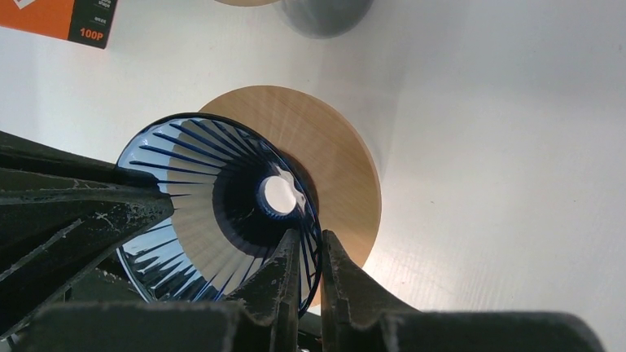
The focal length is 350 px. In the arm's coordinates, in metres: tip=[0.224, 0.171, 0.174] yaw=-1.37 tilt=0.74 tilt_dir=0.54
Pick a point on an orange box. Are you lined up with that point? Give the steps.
Orange box: pixel (74, 20)
Going straight down, the gripper lands at: (326, 221)
Error right in the picture ≈ -0.273 m
Error up in the picture ≈ 0.141 m
Picture right, in the arm's axes = (cos(yaw), sin(yaw)) = (cos(-1.37), sin(-1.37)) = (0.199, -0.980)
Picture up, in the arm's axes = (-sin(yaw), cos(yaw)) = (0.980, 0.199)
Move = error right * picture right + error up * picture up = -0.273 * (0.199, -0.980) + 0.141 * (0.980, 0.199) = (0.084, 0.296) m
New position = tip + move = (0.224, 0.171) + (0.084, 0.296) = (0.308, 0.467) m
Distance to move = sqrt(0.084^2 + 0.296^2) = 0.308 m
Lined up (within 0.02 m)? 0.308 >= 0.02, so no
